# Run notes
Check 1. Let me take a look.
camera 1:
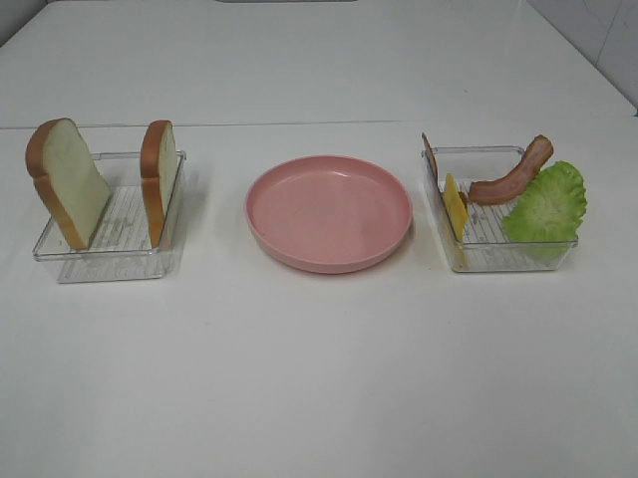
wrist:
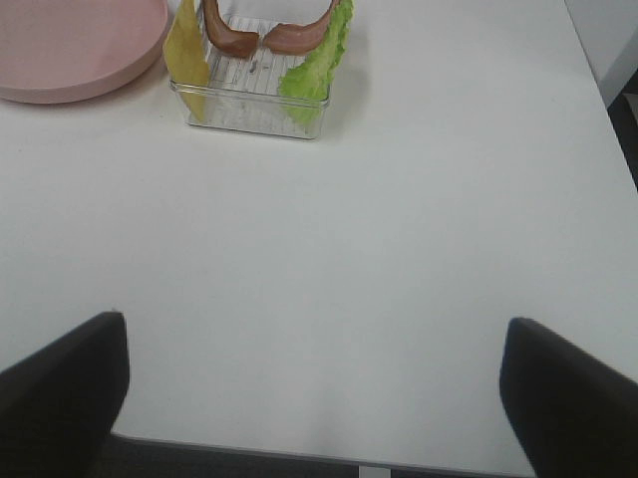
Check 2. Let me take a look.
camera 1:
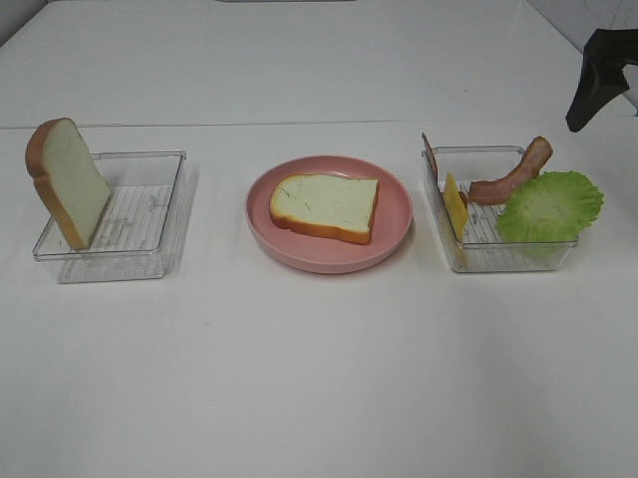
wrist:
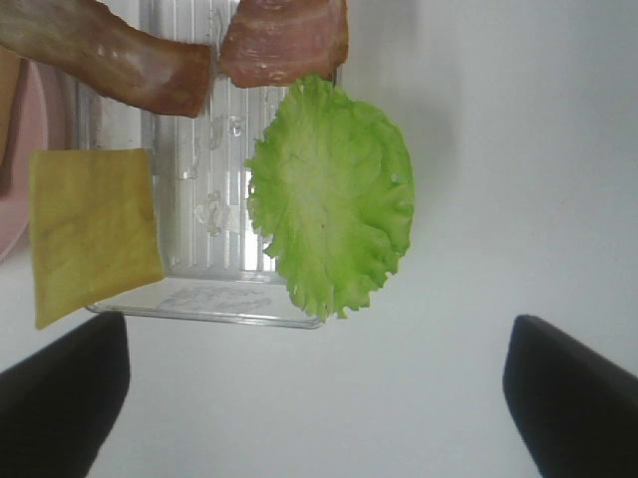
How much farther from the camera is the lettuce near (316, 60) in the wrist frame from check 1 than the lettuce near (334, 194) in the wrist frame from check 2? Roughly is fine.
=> 0.21 m
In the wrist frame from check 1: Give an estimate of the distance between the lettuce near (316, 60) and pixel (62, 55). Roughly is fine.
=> about 0.24 m
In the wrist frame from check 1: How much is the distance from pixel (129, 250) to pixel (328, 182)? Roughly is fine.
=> about 0.16 m
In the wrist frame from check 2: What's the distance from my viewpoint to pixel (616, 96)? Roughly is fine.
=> about 0.26 m
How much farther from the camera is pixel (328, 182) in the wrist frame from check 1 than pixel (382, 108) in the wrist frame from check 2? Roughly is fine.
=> 0.14 m
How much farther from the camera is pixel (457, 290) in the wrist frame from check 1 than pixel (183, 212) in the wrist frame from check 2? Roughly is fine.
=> 0.07 m
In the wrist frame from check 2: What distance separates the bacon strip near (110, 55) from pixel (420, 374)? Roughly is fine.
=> about 0.24 m
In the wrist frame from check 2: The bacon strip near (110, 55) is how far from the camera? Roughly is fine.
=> about 0.26 m
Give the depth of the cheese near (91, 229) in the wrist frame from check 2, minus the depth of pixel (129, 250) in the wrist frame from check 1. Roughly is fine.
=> -0.11 m
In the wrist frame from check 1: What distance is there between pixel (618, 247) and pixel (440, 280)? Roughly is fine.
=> about 0.16 m
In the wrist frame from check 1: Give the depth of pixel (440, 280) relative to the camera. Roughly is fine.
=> about 0.37 m
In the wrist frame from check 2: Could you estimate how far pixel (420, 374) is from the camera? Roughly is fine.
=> about 0.29 m
